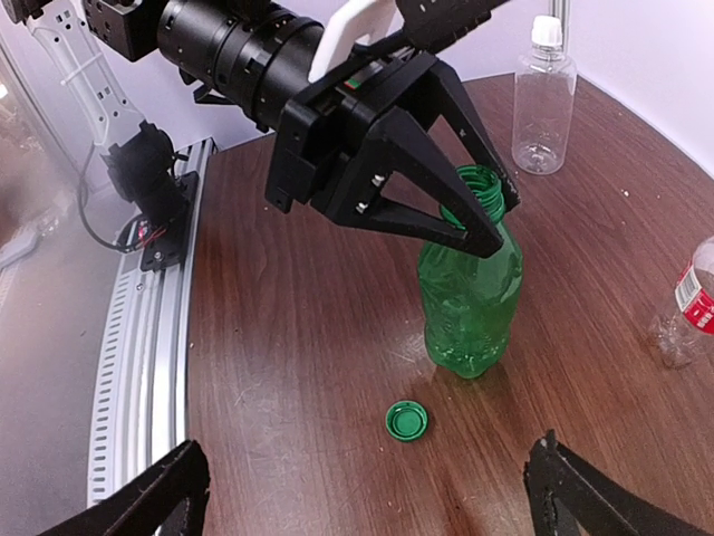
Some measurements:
Adding atmospheric haze in post, where far objects fade toward gray, which of the green bottle at (x=470, y=293) or the short bottle at (x=547, y=75) would keep more of its original color? The green bottle
To approach the white cap at (x=547, y=34) from its side facing away from the gripper, should you come in from the right or left, in the camera's view? Right
Would pushing the green cap at (x=407, y=419) away from the short bottle at (x=547, y=75) send it rightward in this image? No
If the short bottle at (x=547, y=75) were slid right in the camera's view with the gripper held still, would the two get closer? No
If paper is unrolled rightward across the image from beyond both, which of the green cap at (x=407, y=419) or the white cap at (x=547, y=34) vanishes under it second? The white cap
